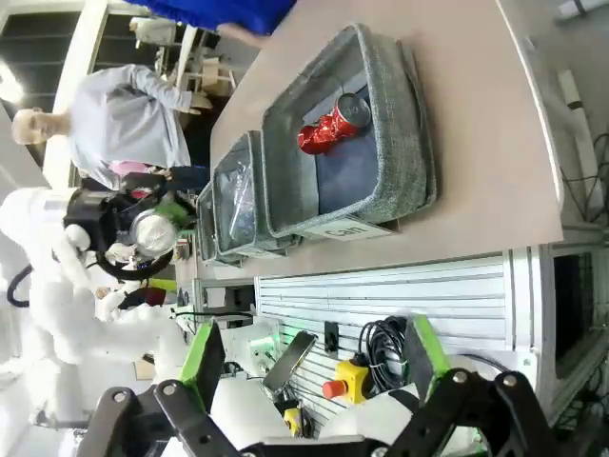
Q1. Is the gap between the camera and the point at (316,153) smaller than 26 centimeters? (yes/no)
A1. no

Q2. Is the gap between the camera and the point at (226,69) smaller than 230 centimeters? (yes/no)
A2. no

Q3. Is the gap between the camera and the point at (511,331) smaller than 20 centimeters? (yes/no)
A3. no

